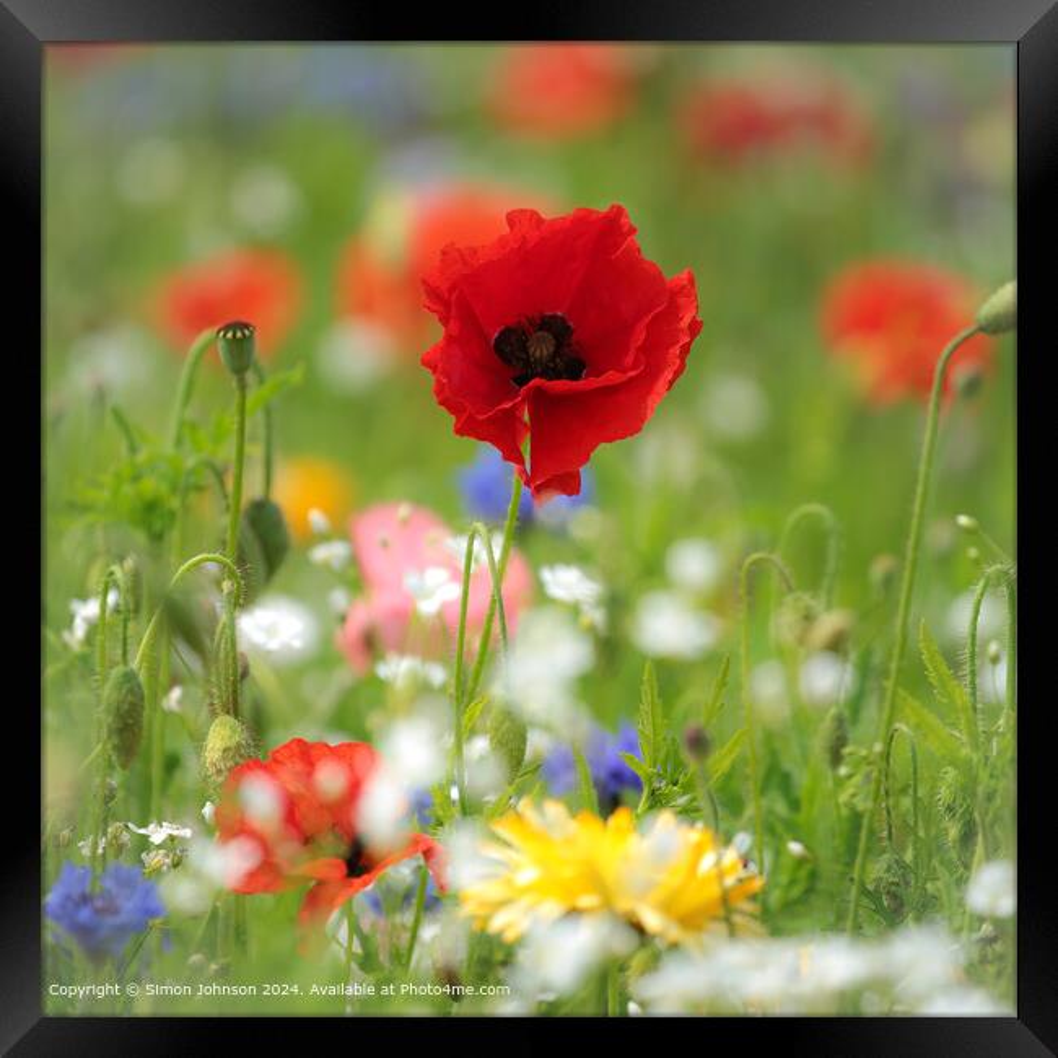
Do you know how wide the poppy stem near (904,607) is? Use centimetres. 0.3 centimetres
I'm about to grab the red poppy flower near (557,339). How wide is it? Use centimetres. 7.0 centimetres
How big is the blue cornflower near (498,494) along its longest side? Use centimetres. 4.7 centimetres
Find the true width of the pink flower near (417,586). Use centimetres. 5.8 centimetres
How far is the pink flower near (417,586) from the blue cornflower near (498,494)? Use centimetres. 15.6 centimetres
